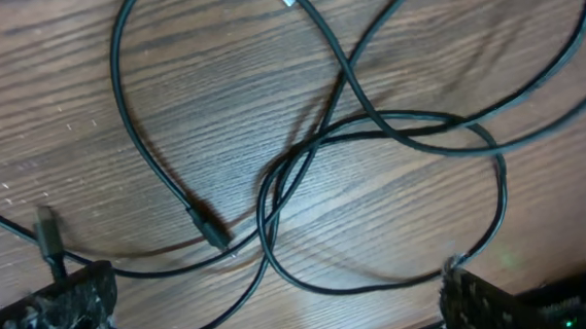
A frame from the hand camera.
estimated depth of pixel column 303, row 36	0.173 metres.
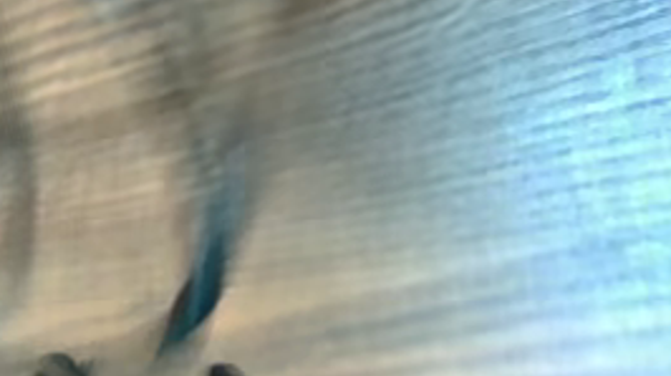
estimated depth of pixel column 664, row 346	0.137 metres.
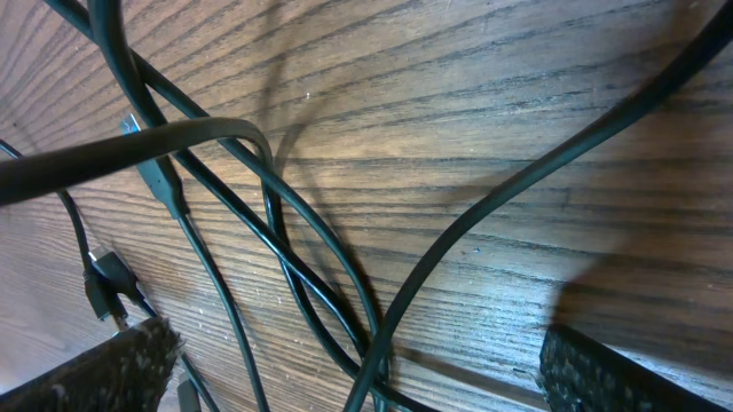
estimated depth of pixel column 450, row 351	0.121 metres.
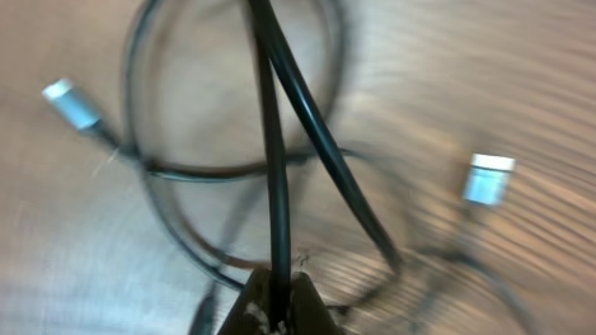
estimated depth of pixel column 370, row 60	0.208 metres.
